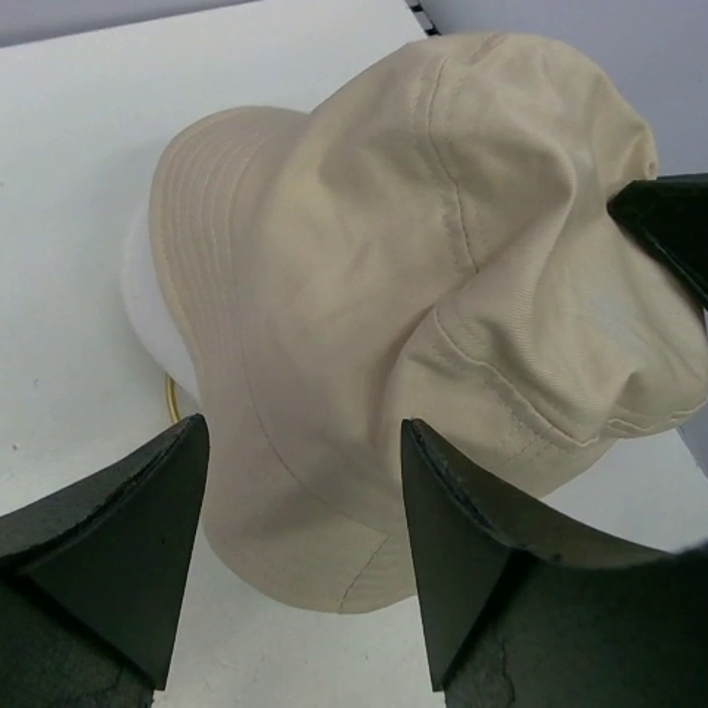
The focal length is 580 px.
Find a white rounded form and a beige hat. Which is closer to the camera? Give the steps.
White rounded form: pixel (146, 303), depth ~ 27.6 cm
Beige hat: pixel (447, 251), depth ~ 17.9 cm
Compare the depths: 17.9 < 27.6
Closer to the camera: beige hat
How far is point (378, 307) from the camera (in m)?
0.185
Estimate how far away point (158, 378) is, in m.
0.364
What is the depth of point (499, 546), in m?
0.069
